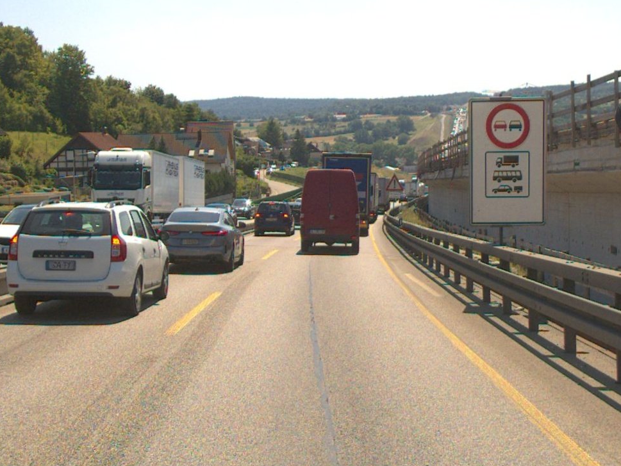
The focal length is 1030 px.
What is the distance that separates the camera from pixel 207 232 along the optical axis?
74.9 feet

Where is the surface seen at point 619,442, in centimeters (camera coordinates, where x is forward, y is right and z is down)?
(697, 208, 134)

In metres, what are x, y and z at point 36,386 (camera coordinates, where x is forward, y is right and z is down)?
(8.97, -2.35, 1.26)

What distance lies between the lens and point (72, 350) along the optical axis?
11193mm

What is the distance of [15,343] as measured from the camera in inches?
460

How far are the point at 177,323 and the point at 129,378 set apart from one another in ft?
13.9

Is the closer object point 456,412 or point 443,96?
point 456,412

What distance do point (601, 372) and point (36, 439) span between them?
556 cm

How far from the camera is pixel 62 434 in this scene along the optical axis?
7074 mm

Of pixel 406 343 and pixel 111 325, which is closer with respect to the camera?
pixel 406 343

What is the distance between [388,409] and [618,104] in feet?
57.1

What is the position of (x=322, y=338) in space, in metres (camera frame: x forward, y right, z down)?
(12.24, 0.14, 1.19)

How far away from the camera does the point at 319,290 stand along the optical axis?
19.2 metres

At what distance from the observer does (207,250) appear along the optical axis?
22.8 meters

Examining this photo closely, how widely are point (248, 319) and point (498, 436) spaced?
296 inches

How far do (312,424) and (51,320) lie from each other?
24.6 ft

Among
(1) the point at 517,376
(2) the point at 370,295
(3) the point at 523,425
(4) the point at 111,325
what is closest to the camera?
(3) the point at 523,425

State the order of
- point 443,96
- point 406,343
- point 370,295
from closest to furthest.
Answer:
point 406,343
point 443,96
point 370,295

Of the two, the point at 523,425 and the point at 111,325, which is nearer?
the point at 523,425

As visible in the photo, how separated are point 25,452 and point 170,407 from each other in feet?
5.06

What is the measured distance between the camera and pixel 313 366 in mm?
10171

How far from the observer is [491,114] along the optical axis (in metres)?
16.8

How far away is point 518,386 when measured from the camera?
9.16 m
